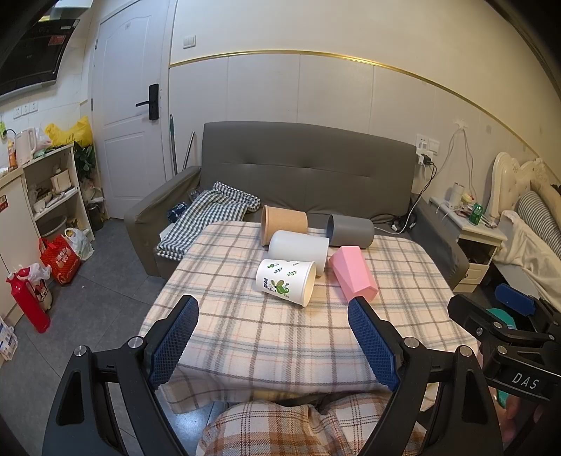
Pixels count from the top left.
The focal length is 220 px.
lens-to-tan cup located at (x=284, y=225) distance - 42.5 cm
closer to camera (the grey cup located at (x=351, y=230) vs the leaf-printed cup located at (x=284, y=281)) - the leaf-printed cup
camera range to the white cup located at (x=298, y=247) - 36.7 cm
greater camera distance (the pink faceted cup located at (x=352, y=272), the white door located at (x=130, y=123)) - the white door
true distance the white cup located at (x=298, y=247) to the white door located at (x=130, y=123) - 155.9 cm
